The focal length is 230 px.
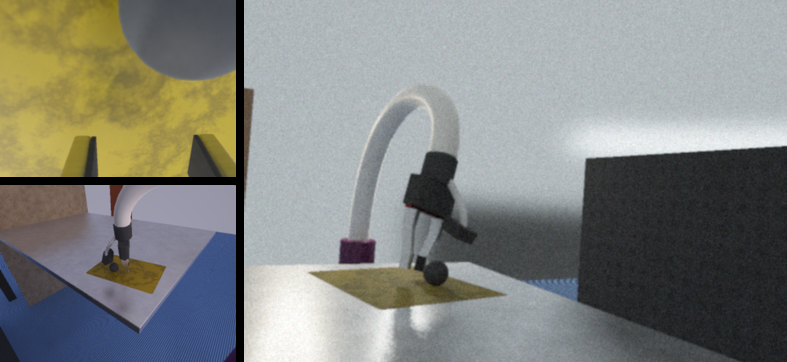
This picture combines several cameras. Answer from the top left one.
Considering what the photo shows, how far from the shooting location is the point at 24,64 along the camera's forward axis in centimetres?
8.1

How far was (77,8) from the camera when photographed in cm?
7.7

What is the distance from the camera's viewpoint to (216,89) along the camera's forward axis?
109 mm

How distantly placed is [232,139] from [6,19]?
0.128 meters

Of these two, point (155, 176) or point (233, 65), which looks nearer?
point (233, 65)

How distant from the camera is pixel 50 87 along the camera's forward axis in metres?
0.088

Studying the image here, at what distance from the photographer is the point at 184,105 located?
0.109 meters

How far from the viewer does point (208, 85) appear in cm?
10.7

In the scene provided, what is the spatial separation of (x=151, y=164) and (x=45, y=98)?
6.9cm

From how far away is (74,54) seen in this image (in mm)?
84

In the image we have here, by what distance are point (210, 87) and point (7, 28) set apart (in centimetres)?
8.9

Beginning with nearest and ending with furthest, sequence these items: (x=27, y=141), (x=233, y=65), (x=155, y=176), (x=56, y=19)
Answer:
1. (x=233, y=65)
2. (x=56, y=19)
3. (x=27, y=141)
4. (x=155, y=176)

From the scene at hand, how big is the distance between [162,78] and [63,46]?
4.4 centimetres

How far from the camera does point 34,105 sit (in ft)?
0.295

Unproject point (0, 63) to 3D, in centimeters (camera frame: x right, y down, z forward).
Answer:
(-4.1, -0.9, 7.9)

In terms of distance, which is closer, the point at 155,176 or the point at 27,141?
the point at 27,141

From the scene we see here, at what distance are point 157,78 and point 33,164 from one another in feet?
0.224

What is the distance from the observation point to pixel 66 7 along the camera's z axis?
0.076 m

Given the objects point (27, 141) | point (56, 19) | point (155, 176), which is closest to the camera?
point (56, 19)

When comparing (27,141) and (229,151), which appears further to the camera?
(229,151)

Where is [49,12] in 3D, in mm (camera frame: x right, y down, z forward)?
(-23, -25, 75)

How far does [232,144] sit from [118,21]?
10.2cm

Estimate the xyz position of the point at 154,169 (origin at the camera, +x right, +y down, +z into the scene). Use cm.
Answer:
(2.0, 4.5, 12.6)
